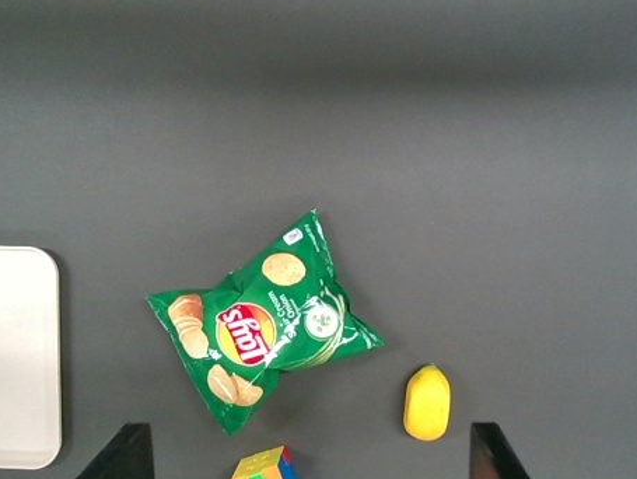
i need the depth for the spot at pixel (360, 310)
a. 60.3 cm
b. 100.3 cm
a
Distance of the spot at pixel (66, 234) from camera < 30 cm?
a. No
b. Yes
a
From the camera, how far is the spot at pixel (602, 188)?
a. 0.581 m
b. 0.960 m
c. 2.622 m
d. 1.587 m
a
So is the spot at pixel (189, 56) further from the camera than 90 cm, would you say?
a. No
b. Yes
a
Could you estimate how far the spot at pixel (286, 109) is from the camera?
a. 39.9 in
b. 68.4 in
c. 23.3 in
c
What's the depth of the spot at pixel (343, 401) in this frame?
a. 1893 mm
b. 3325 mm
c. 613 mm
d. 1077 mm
c
